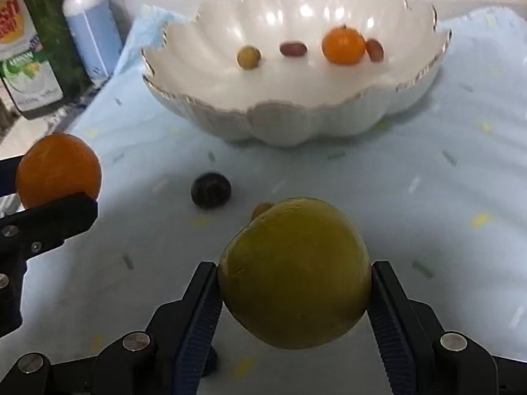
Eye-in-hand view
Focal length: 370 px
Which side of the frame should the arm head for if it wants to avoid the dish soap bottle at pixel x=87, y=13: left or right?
right
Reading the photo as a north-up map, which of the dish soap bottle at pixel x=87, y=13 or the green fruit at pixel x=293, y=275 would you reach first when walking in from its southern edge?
the green fruit
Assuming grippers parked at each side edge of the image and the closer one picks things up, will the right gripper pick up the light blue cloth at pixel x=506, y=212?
yes
